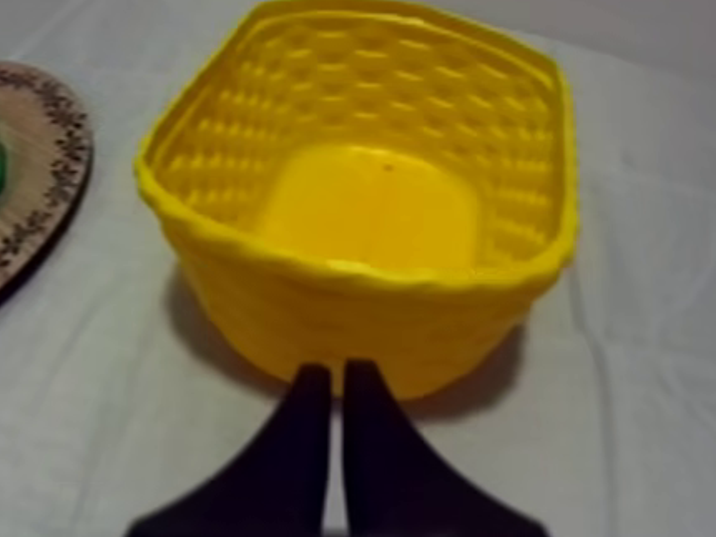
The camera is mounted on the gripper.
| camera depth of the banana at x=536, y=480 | Can't see any banana. |
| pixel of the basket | x=369, y=198 |
